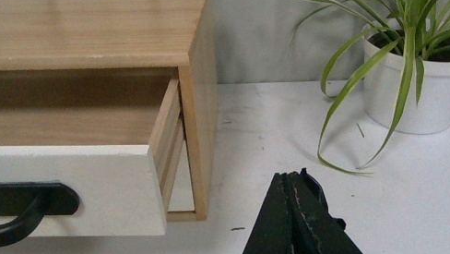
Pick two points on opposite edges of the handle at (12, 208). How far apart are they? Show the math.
Actual size ~ 3.8 cm
Opposite edges: (11, 183), (14, 243)
Size in pixels = sqrt((14 - 11)**2 + (243 - 183)**2) = 60 px
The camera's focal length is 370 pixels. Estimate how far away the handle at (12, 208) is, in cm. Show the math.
Depth = focal length * actual size / size in pixels = 370 * 3.8 / 60 = 23.4 cm
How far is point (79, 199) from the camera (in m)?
0.242
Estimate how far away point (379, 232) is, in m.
0.414
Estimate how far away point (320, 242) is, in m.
0.072
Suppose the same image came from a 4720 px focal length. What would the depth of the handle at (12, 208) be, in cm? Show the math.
Depth = focal length * actual size / size in pixels = 4720 * 3.8 / 60 = 298.9 cm
